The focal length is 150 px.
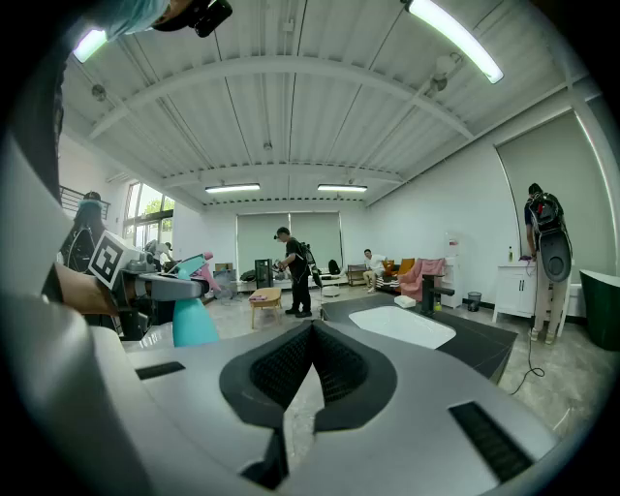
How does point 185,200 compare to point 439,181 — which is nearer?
point 439,181

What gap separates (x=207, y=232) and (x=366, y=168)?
195.32 inches

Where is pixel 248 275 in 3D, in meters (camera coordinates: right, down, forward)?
(-1.886, 0.766, 4.077)

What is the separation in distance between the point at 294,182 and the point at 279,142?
1427mm

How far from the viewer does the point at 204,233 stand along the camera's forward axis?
13.653 ft

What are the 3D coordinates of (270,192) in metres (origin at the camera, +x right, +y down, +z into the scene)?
(-1.182, -1.632, 3.908)

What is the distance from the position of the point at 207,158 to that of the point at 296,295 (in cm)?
301.2

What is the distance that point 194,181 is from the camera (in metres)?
2.36

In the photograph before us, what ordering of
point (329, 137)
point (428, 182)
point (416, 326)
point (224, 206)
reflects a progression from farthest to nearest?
point (224, 206) > point (428, 182) > point (329, 137) > point (416, 326)

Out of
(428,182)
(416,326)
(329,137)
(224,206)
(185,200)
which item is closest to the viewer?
(416,326)

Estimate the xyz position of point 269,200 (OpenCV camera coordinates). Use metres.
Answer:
(-1.363, -1.591, 4.442)

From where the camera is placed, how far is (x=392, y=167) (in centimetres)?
277.5

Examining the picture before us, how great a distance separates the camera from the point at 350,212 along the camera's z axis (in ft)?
15.92

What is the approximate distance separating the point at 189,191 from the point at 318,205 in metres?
3.86

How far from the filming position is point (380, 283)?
344.5 centimetres

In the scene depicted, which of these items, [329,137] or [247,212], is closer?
[329,137]

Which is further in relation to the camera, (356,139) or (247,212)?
(247,212)

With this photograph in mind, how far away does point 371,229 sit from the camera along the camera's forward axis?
4837mm

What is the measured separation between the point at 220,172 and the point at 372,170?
3.24 meters

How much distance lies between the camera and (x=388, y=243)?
13.171ft

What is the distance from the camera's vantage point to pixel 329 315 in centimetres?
73.5

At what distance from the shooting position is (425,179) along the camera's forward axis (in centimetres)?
255.6

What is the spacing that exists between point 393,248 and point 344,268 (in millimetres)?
1695
